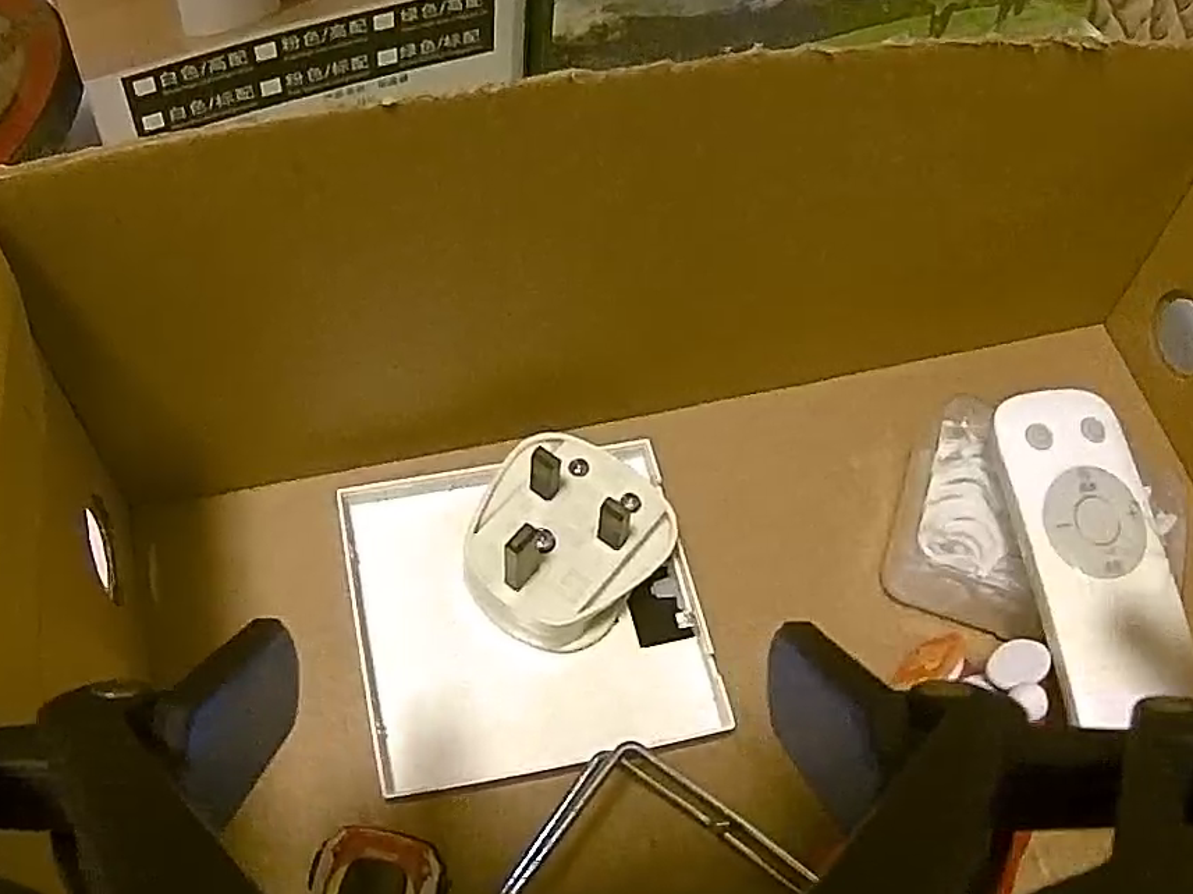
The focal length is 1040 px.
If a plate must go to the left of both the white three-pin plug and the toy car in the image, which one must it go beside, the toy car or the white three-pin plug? The toy car.
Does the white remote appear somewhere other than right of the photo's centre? No.
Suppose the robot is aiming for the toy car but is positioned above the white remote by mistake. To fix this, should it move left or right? Left.
